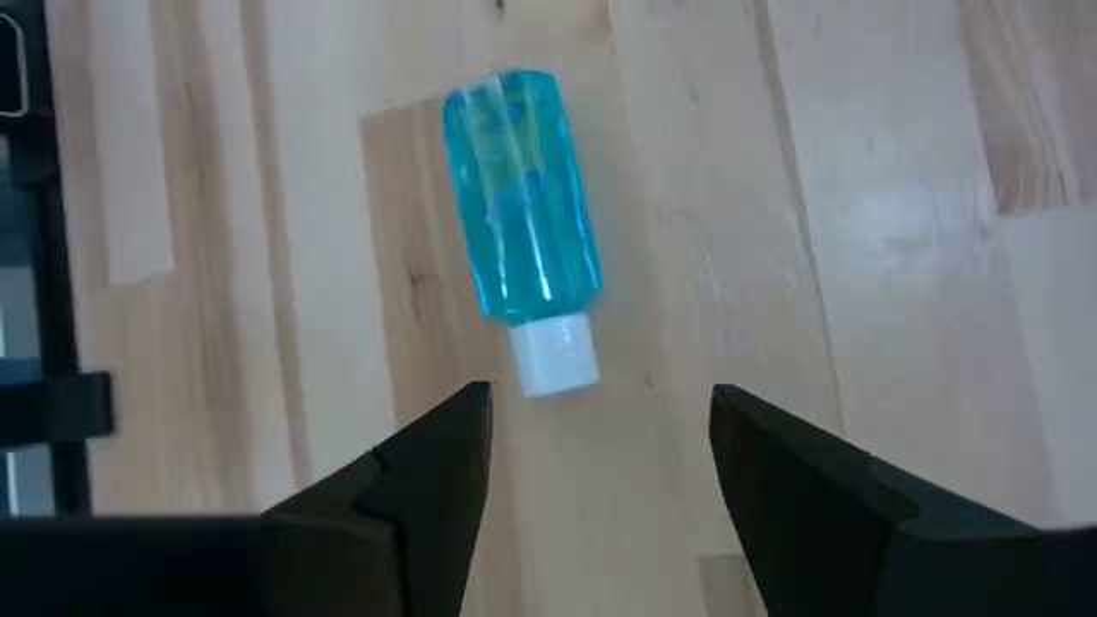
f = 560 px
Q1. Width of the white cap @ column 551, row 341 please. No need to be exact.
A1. I'd say 2cm.

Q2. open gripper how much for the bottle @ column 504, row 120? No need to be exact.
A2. The bottle @ column 504, row 120: about 3cm.

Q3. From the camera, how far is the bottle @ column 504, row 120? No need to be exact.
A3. I'd say 15cm.

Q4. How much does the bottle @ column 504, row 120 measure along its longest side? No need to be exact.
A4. 9cm, roughly.

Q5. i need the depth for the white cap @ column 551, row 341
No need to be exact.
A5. Looks like 15cm.

